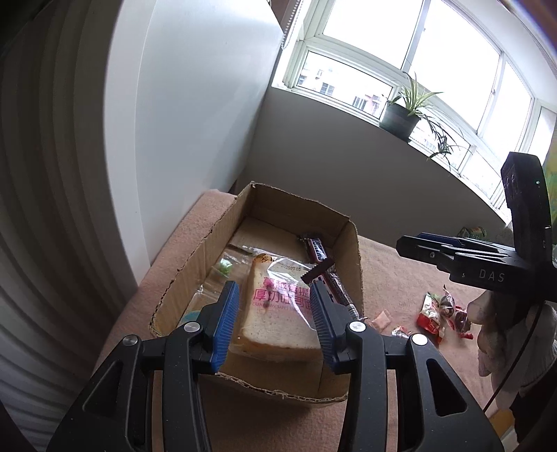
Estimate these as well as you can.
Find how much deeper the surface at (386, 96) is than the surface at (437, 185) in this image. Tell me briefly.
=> 431 mm.
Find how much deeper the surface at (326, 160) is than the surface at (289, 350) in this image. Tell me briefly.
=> 580 mm.
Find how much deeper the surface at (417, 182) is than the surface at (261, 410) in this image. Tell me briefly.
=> 587 mm.
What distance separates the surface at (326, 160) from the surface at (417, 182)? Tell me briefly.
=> Around 407 mm, point to point.
